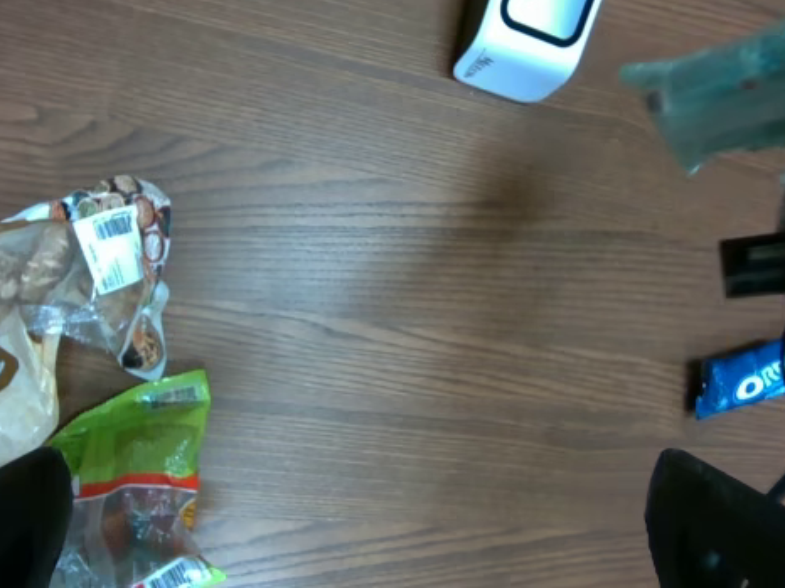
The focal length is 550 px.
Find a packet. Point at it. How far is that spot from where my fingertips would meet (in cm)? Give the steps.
Where the fingertips would meet: pixel (345, 480), depth: about 9.5 cm
Packet: pixel (735, 98), depth: about 29.3 cm
Forward = object depth - fingertip depth = 29.3 - 9.5 = 19.8 cm
Right of the fingertips: about 20.9 cm
Down from the fingertips: about -13.6 cm
Total distance = sqrt(forward^2 + right^2 + down^2) = sqrt(19.8^2 + 20.9^2 + (-13.6)^2) = 31.8 cm
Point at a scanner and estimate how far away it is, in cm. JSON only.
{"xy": [526, 22], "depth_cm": 41.8}
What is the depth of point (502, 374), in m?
0.479
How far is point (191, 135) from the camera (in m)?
0.416
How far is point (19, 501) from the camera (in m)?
0.081
